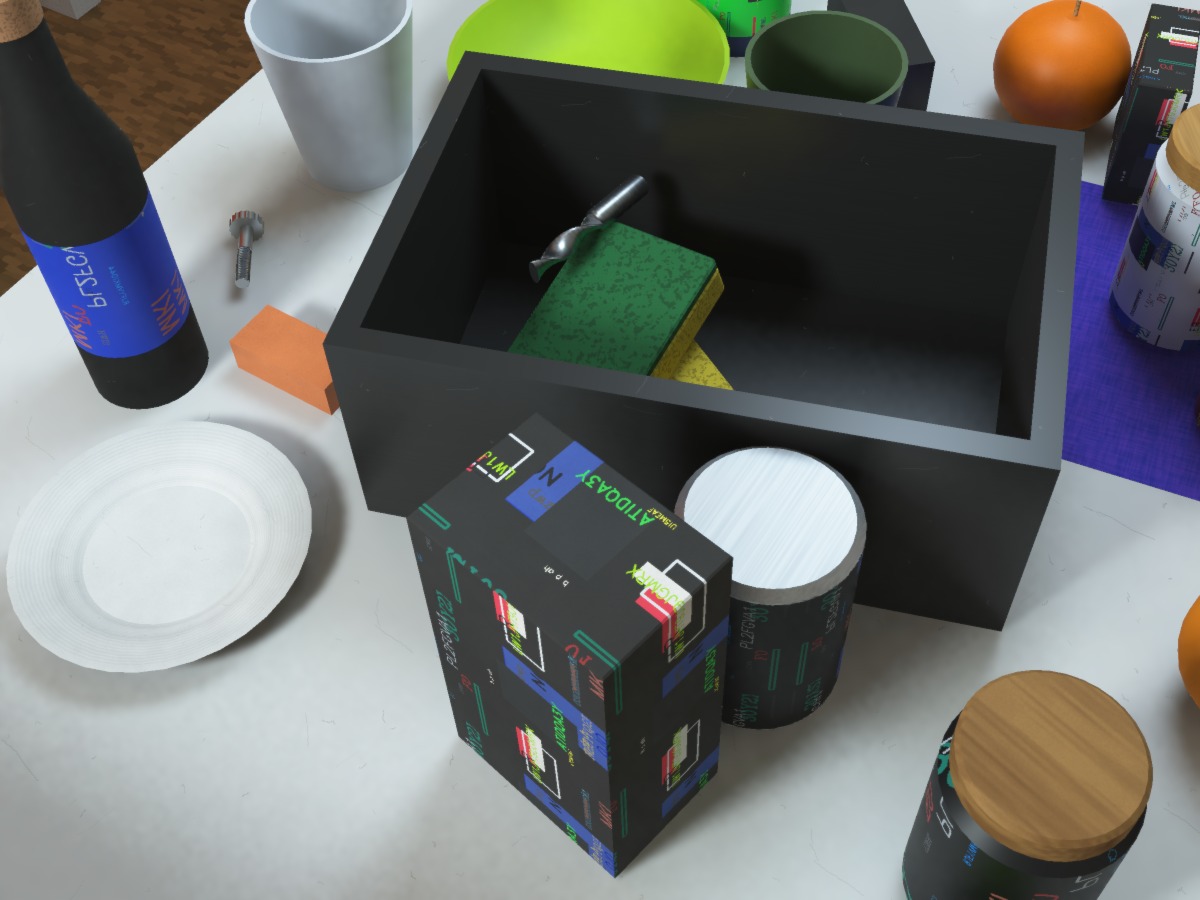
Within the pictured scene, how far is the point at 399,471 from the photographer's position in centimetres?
66.4

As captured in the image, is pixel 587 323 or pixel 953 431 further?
pixel 587 323

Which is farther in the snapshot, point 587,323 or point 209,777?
point 587,323

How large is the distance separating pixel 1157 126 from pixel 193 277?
52.5cm

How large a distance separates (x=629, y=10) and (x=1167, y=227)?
1.222 feet

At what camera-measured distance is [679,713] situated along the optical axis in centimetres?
52.7

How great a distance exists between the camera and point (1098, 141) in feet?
2.77

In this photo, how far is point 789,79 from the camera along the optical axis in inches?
30.50

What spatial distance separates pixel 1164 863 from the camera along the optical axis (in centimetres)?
57.9

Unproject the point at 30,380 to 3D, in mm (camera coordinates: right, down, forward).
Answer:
(-297, -36, 756)

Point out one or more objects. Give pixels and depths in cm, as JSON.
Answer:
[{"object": "cup", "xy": [343, 94], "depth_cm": 76.9}, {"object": "jar", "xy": [1030, 794], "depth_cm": 47.3}]

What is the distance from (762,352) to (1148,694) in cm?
25.0

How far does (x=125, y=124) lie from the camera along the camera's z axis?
85.56 inches

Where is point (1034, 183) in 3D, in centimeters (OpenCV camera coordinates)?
(20.5, -12.6, 68.3)

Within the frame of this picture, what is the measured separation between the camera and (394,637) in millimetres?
654

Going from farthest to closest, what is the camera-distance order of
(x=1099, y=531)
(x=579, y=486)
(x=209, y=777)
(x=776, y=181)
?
(x=776, y=181) > (x=1099, y=531) > (x=209, y=777) > (x=579, y=486)

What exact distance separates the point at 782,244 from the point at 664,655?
1.089 feet

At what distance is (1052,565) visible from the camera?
667mm
